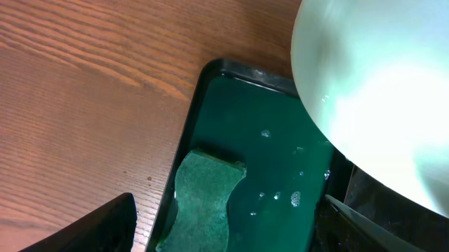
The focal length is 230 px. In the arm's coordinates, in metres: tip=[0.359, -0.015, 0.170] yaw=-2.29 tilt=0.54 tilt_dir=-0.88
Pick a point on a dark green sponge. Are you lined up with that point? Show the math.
Dark green sponge: at (208, 178)
Spot straight below the gripper: (211, 168)
Gap right in the picture ≈ -0.004 m
Gap up in the picture ≈ -0.011 m
Picture right, in the arm's axes = (cos(yaw), sin(yaw)) = (cos(-2.29), sin(-2.29)) = (-0.659, -0.752)
Picture up, in the arm's axes = (-sin(yaw), cos(yaw)) = (0.752, -0.659)
Move = gap right · picture right + gap up · picture up = -0.004 · (-0.659, -0.752) + (-0.011) · (0.752, -0.659) = (-0.006, 0.010) m
New position = tip + move = (0.359, -0.015) + (-0.006, 0.010) = (0.353, -0.005) m
Distance to move = √((-0.006)² + 0.010²) = 0.012 m
Lined up (within 0.02 m)? 0.012 < 0.02, so yes
